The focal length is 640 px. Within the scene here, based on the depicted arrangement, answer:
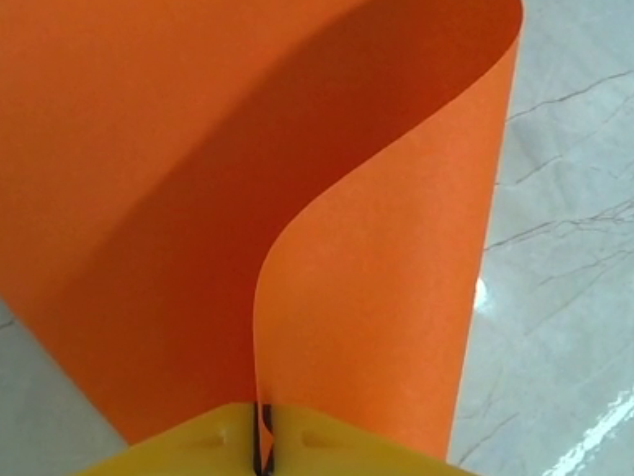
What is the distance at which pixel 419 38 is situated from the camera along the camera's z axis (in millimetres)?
106

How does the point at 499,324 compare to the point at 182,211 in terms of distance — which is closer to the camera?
the point at 182,211

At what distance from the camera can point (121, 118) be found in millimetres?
92

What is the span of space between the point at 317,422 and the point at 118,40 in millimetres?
61

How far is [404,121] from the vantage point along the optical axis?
0.349 feet

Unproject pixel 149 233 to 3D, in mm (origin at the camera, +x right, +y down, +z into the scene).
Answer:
(-25, -1, 96)

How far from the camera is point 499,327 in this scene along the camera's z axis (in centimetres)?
12.9

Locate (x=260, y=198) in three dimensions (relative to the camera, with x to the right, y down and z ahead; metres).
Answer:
(-0.009, -0.006, 0.101)

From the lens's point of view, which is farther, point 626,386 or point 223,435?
point 626,386

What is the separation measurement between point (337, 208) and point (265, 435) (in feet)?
0.107

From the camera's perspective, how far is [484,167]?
0.336 ft

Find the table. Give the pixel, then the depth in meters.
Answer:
(611, 416), 0.143 meters

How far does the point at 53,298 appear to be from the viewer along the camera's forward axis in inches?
3.69

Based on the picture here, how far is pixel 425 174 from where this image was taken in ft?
0.317

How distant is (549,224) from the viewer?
5.17 inches

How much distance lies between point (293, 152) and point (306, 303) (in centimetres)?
2.5
